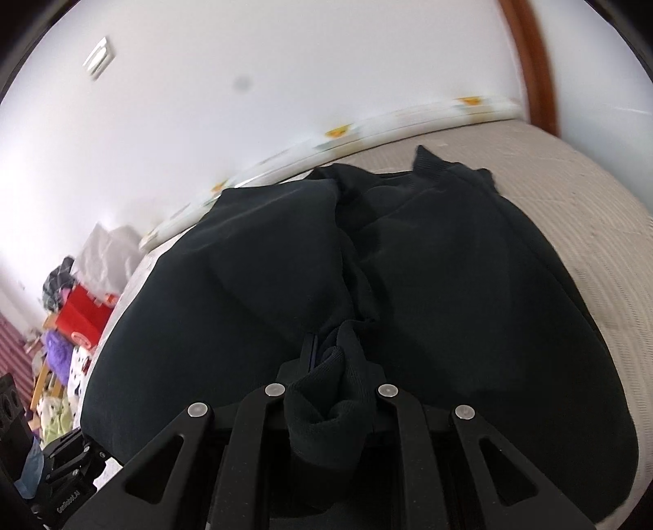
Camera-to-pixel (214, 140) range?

41.9 cm

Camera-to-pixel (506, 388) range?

10.4 cm

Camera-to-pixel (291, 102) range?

35.9 cm

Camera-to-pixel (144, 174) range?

45.8 cm

